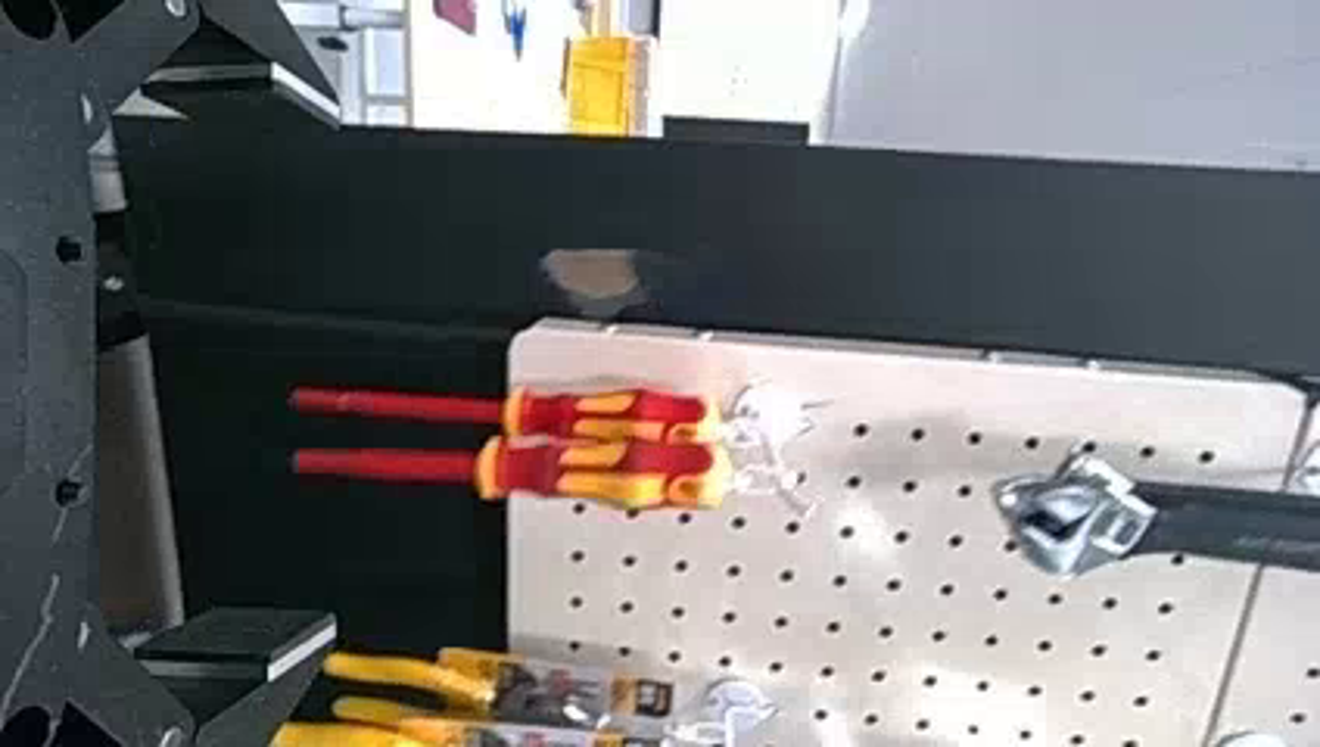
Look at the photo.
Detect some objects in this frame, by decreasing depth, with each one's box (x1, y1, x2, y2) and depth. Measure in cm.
yellow bin: [567, 37, 654, 137]; 181.8 cm
white pegboard: [511, 324, 1301, 747]; 37.0 cm
yellow handled pliers: [324, 654, 495, 713]; 36.7 cm
adjustable wrench: [993, 454, 1320, 576]; 25.5 cm

